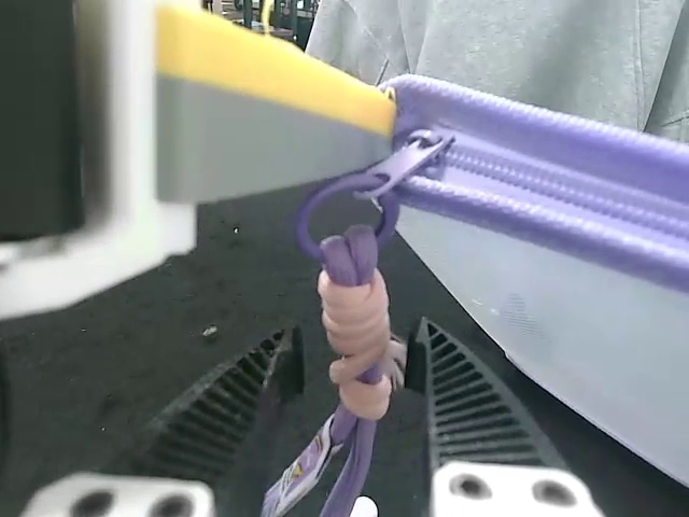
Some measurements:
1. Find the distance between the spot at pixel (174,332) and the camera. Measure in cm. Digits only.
27.9
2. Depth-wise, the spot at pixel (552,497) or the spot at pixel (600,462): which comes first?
spot at pixel (552,497)
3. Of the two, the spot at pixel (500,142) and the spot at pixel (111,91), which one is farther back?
spot at pixel (500,142)
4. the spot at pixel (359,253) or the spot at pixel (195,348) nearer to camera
spot at pixel (359,253)
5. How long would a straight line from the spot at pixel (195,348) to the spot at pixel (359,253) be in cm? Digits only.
18.4
